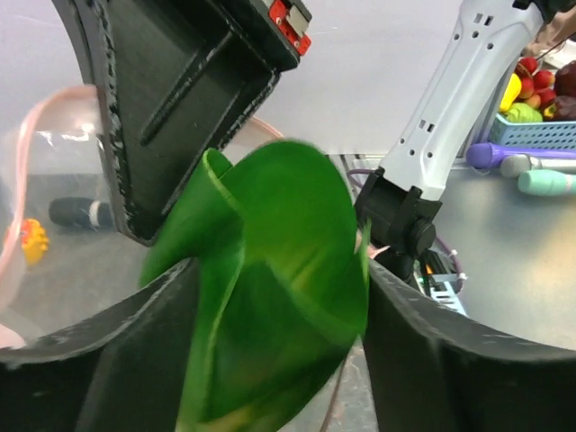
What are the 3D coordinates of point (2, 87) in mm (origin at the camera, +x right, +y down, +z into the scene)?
(-463, -208, 618)

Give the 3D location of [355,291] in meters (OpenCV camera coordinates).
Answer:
(0.021, 0.024, 0.122)

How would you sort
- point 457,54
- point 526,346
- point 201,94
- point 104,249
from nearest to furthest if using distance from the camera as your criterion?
point 526,346, point 201,94, point 457,54, point 104,249

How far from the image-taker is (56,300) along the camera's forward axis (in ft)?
1.54

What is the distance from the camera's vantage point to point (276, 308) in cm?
11.2

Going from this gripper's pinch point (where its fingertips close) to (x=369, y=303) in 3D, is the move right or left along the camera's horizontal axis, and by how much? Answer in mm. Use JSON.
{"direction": "right", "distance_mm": 30}

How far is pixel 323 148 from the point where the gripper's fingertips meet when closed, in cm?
61.6

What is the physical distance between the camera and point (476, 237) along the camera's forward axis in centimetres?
58.5

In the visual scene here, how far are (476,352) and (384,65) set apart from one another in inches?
26.09

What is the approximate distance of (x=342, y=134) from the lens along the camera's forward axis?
726 mm

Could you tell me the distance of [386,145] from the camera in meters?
0.75

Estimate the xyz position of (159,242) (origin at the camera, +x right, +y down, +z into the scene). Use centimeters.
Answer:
(-4.7, 1.0, 14.0)

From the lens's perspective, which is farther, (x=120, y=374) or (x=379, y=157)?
(x=379, y=157)

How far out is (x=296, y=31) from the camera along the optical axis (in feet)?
0.45

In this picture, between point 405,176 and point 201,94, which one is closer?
point 201,94

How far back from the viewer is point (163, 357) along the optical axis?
10.1 cm

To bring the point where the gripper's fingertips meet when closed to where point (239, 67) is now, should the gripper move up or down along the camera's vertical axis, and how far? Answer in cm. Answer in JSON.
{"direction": "up", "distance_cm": 7.4}

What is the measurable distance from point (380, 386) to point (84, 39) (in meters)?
0.14

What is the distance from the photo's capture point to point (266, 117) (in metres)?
0.69

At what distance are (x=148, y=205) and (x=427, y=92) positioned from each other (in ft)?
1.11

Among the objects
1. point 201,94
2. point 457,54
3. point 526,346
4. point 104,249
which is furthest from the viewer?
point 104,249

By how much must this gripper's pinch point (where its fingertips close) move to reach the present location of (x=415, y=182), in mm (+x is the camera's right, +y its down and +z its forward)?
(133, -53, 248)

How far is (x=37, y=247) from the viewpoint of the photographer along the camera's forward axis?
513mm

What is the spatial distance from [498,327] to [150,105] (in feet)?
1.56

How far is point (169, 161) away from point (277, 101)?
0.57 meters

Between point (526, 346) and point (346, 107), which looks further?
point (346, 107)

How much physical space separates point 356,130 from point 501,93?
25.5 cm
